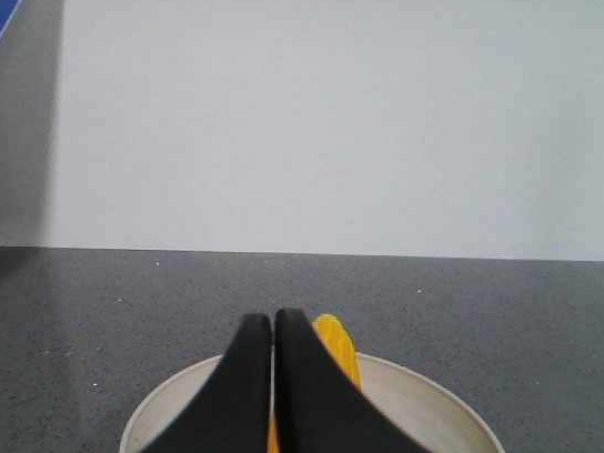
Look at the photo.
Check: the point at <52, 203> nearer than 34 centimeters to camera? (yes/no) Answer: no
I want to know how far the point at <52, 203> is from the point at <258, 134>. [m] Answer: 0.261 meters
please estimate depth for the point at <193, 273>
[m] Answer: 0.586 meters
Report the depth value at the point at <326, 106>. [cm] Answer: 64.0 centimeters
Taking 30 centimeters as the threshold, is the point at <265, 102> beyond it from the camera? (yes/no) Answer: yes
